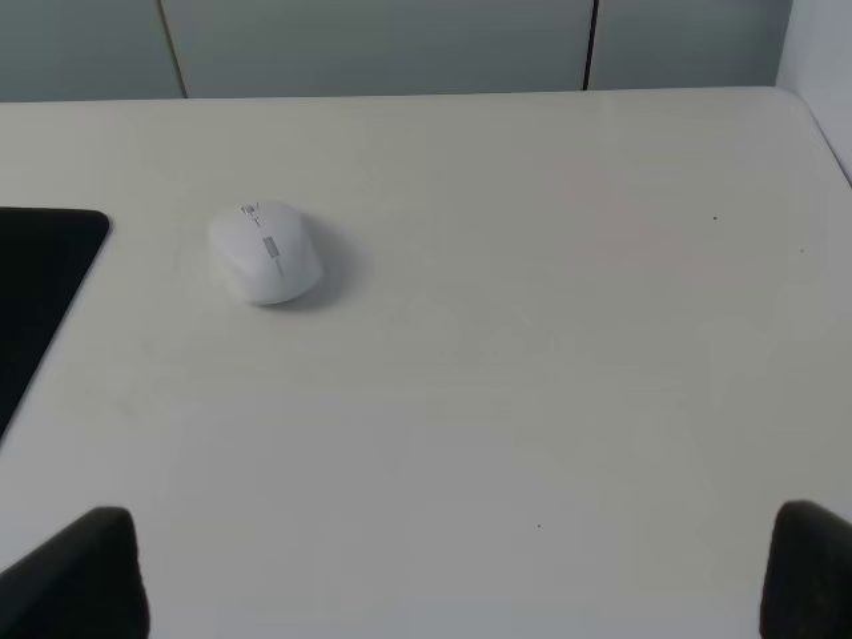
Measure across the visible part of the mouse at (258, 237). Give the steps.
Real size ≈ 6.6 cm
Opposite edges: (246, 203), (281, 301)
Apparent size = sqrt((281 - 246)^2 + (301 - 203)^2) = 104 px
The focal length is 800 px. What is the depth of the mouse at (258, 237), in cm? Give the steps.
Depth = focal length * real size / apparent size = 800 * 6.6 / 104 = 50.8 cm
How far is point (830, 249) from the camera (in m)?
0.50
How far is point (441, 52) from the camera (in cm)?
70.0
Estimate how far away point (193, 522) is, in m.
0.39
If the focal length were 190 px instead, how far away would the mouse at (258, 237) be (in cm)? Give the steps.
Depth = focal length * real size / apparent size = 190 * 6.6 / 104 = 12.1 cm
